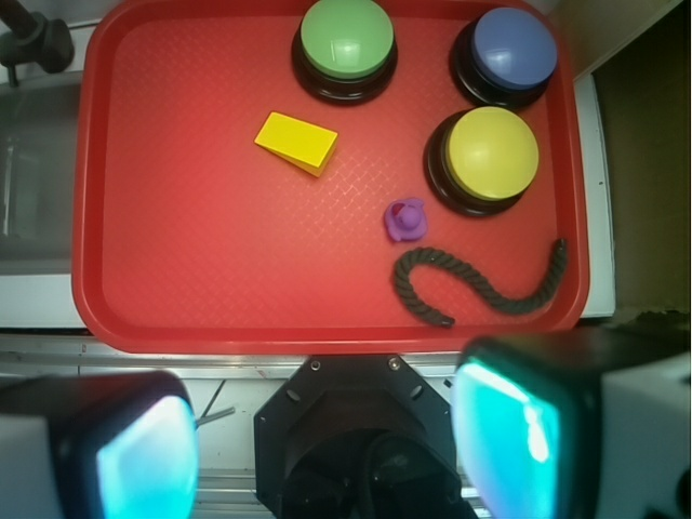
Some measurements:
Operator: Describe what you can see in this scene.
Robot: A red tray holds three domed buttons in green, blue and yellow, along with a yellow wedge-shaped block, a small purple toy and a piece of dark twisted rope. At the bottom of the picture are a black mount and two dark gripper fingers with glowing blue-green faces. A grey basin is partly visible on the left.
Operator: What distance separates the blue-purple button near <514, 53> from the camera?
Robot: Roughly 25.4 centimeters.
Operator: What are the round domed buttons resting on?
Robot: A red tray
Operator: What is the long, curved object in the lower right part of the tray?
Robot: A dark twisted rope
